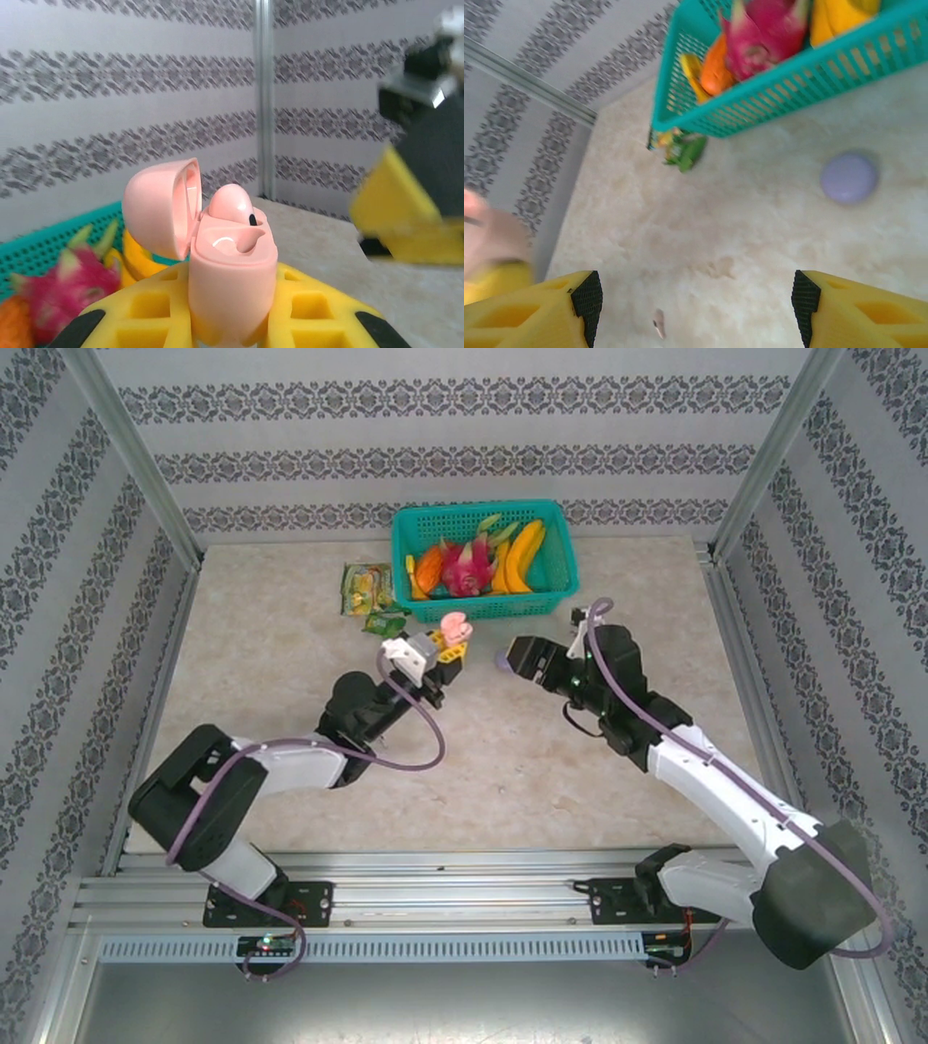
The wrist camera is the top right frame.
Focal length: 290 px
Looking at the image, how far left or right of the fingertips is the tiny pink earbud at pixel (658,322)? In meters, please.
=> 0.049 m to the left.
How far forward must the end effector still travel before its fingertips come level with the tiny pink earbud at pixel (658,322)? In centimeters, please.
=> Around 18.2 cm.
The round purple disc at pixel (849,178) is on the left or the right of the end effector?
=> Right.
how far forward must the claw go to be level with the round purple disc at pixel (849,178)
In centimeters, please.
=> Around 16.9 cm.
